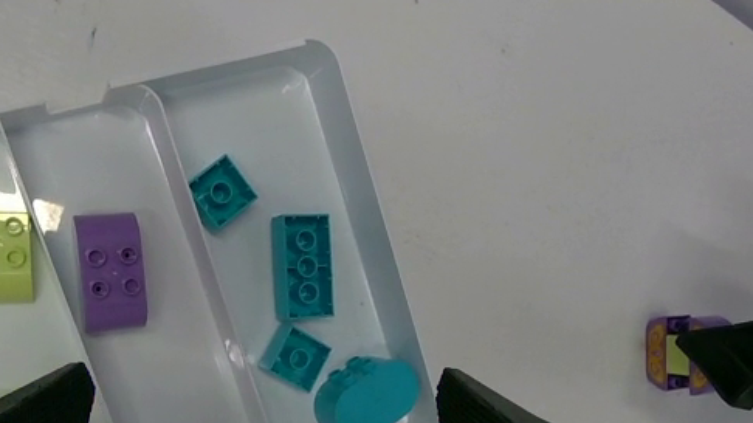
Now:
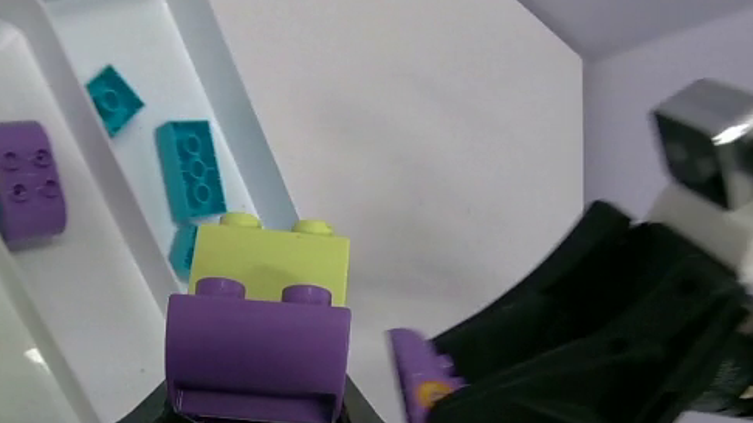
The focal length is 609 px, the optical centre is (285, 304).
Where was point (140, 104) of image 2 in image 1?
[252, 196]
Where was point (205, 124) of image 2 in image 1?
[324, 219]
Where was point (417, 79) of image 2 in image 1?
[618, 168]
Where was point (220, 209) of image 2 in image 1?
[326, 311]
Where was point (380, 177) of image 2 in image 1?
[544, 282]
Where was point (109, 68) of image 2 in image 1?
[224, 159]
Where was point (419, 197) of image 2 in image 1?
[595, 308]
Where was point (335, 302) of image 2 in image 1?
moved
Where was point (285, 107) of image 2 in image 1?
[433, 198]
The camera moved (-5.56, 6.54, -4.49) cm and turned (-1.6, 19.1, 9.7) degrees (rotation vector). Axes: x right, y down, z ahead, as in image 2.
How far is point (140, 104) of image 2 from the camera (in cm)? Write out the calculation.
In image 1: (252, 196)
Lens distortion: small
Without the rotation = (252, 196) rotated by (1.6, -19.1, -9.7) degrees = (15, 195)
Disparity in x = 15 − 140 = -125 px
Pixels from centre = 15 − 285 = -270 px
Depth = (focal length × move right − pixels from centre × move ahead) / disparity = (609 × (-5.56) − (-270) × (-4.49)) / (-125) = (-3386.04 − 1212.3) / (-125) = -4598.34 / (-125) = 36.8 cm
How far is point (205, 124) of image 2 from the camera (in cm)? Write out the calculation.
In image 1: (324, 219)
Lens distortion: small
Without the rotation = (324, 219) rotated by (1.6, -19.1, -9.7) degrees = (100, 210)
Disparity in x = 100 − 205 = -105 px
Pixels from centre = 100 − 285 = -185 px
Depth = (focal length × move right − pixels from centre × move ahead) / disparity = (609 × (-5.56) − (-185) × (-4.49)) / (-105) = (-3386.04 − 830.65) / (-105) = -4216.69 / (-105) = 40.2 cm
